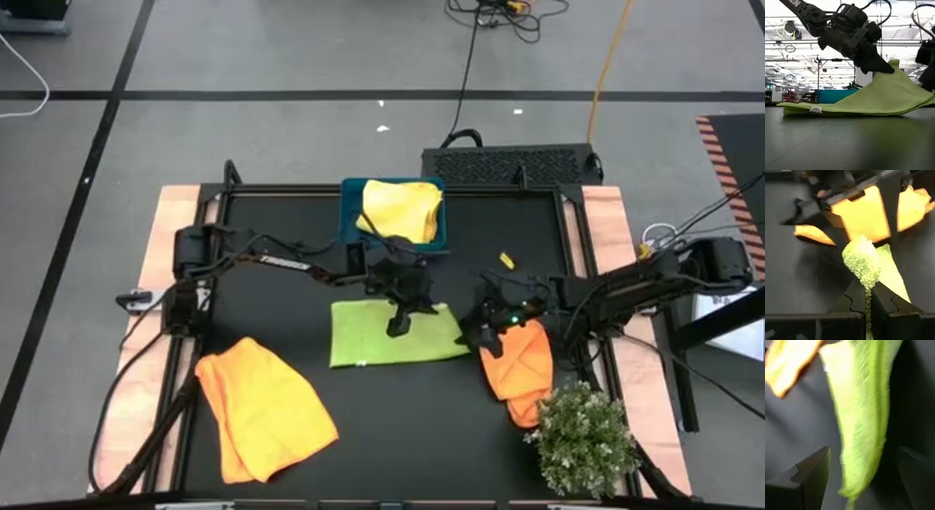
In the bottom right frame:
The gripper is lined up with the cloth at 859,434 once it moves 0.1 inches to the left and 0.6 inches up.
